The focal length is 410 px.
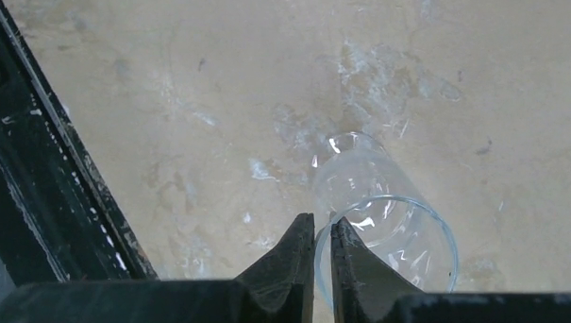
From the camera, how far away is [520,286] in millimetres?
362

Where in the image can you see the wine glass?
(384,242)

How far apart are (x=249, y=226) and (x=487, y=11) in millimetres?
293

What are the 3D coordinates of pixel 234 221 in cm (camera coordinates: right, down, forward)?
(-4.8, 5.7, 40.1)

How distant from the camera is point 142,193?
0.412 metres

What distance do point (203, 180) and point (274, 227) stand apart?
0.080 metres

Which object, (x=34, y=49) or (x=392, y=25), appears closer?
(x=392, y=25)

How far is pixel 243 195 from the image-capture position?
396 mm

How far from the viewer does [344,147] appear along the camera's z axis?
0.376 m

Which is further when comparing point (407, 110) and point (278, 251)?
point (407, 110)

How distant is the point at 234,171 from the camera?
395 mm

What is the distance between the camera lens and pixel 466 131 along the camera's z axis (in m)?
0.356

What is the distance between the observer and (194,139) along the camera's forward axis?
1.306 feet

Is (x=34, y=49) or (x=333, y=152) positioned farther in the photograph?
(x=34, y=49)

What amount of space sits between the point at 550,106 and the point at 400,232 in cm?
17.7

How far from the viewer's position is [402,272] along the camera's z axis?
0.378m

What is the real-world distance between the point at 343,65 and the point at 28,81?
12.01 inches

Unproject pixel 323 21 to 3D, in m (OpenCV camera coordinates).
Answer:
(0.035, -0.127, 0.366)
